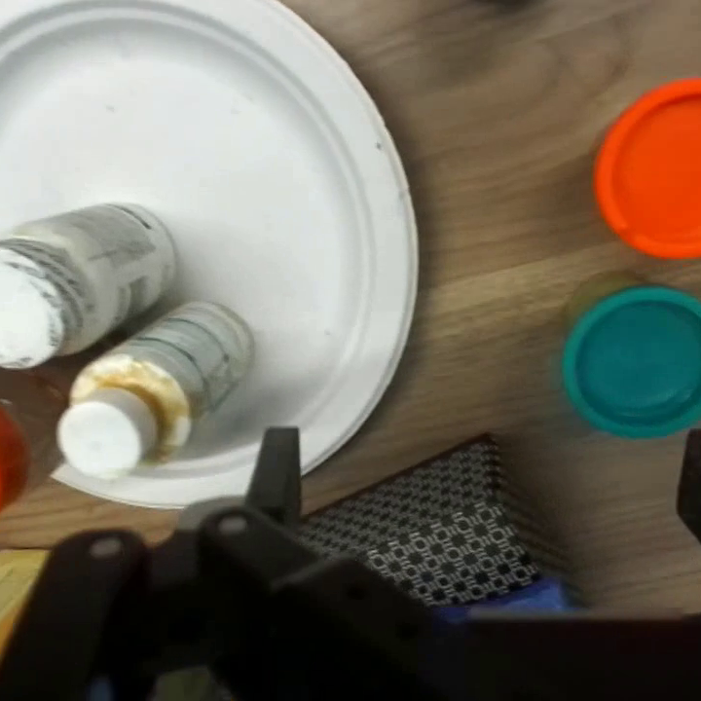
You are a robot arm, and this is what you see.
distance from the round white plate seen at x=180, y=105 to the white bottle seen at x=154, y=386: 0.11 metres
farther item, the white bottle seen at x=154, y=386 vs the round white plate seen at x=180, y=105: the round white plate
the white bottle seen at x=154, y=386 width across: 0.04 metres
